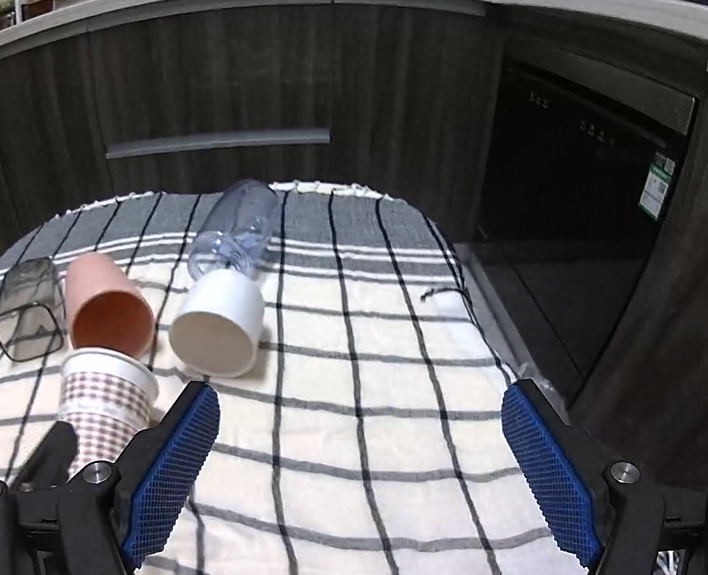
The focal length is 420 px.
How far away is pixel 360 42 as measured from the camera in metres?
0.841

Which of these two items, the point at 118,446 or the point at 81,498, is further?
the point at 118,446

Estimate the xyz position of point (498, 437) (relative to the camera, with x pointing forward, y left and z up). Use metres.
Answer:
(0.272, -0.101, -0.107)

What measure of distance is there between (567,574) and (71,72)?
1.226 m

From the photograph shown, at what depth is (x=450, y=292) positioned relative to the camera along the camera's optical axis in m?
0.403

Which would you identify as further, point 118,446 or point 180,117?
point 180,117

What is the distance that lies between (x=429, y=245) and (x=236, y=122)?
0.682 meters

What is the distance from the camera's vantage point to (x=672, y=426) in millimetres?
433

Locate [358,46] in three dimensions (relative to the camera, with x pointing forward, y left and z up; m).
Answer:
(0.846, -0.008, 0.547)

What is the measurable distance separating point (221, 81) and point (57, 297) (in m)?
0.716

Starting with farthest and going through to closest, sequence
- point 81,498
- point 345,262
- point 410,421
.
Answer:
point 345,262 → point 410,421 → point 81,498

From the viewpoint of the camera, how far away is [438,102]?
94.4 cm

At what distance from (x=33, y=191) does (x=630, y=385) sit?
1471 millimetres

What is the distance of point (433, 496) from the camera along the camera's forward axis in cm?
23.6

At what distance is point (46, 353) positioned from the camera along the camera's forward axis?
1.021ft

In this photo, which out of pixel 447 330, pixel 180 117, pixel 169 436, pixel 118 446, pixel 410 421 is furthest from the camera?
pixel 180 117

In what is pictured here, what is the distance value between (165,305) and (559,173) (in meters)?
0.683

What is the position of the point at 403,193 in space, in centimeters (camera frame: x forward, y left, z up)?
(109.2, -13.0, 24.7)

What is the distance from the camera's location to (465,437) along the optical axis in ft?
0.897

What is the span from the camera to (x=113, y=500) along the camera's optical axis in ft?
0.221

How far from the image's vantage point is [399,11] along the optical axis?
31.45 inches

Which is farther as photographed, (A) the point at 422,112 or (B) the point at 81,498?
(A) the point at 422,112

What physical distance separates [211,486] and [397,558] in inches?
4.82
